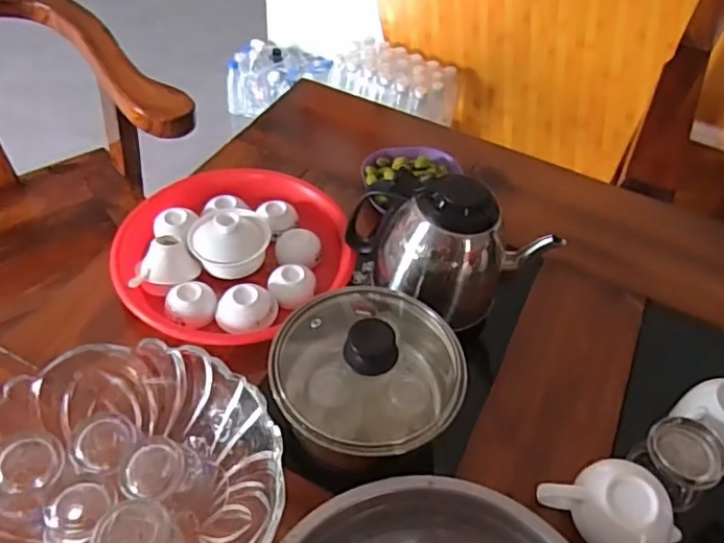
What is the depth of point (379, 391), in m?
0.475
